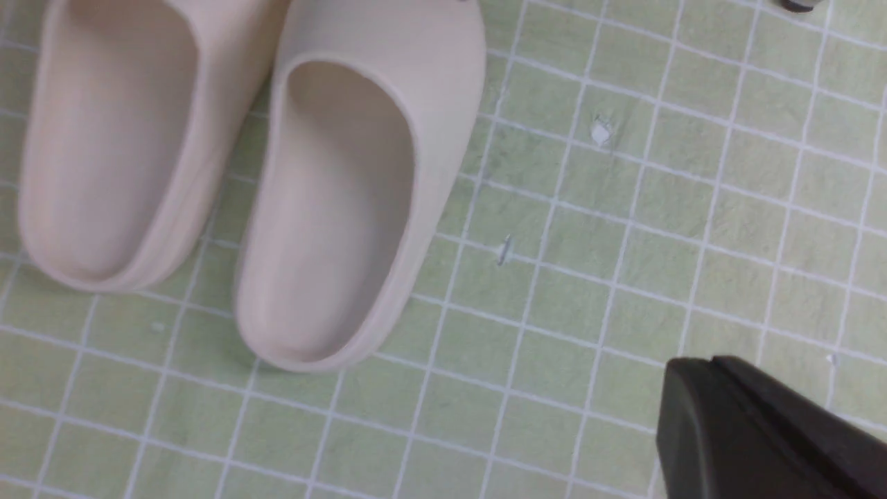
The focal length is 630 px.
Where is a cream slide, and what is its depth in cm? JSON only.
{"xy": [362, 113], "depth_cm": 36.9}
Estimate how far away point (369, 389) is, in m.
0.377
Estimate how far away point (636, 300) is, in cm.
39.2
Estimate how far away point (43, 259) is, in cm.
34.2
